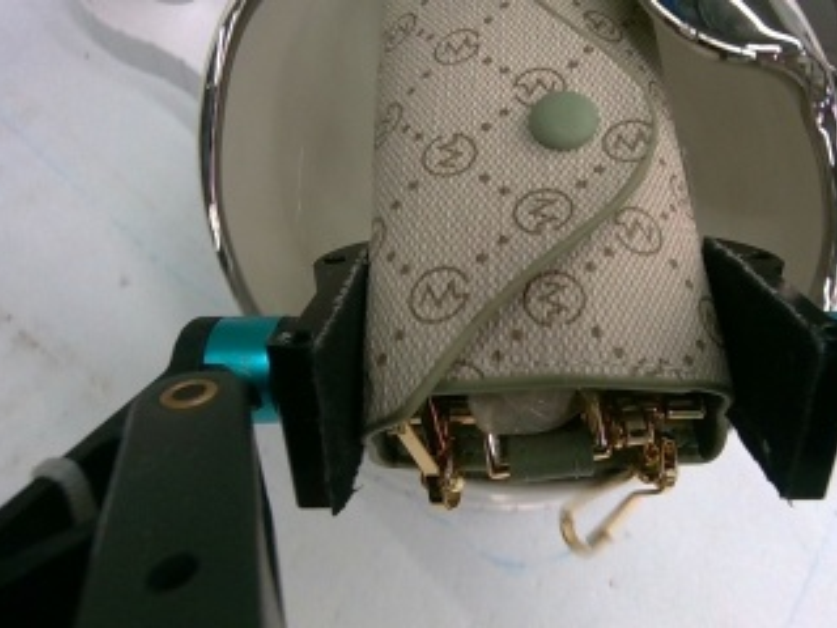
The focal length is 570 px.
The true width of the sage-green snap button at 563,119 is 1.1 cm.
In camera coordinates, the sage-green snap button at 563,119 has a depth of 9.2 cm.
